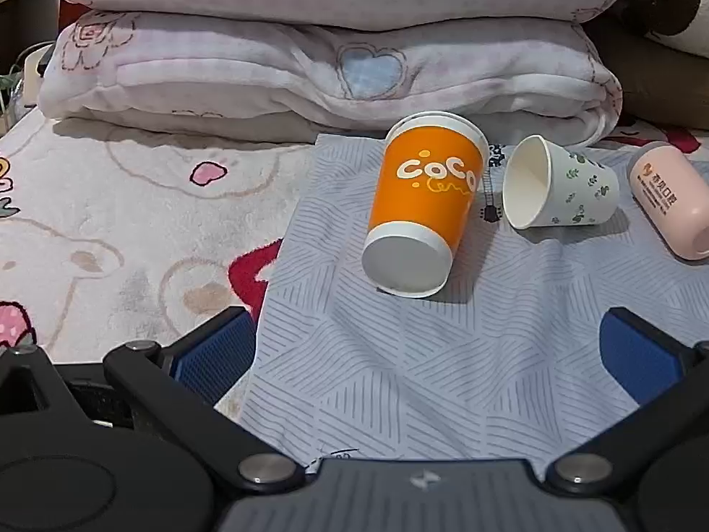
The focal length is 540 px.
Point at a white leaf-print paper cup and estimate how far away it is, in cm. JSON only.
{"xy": [553, 185], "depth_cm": 39.6}
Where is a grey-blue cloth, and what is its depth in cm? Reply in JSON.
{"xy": [488, 367], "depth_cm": 31.8}
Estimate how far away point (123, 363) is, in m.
0.083
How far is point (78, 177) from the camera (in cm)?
45.4
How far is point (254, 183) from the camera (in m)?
0.486
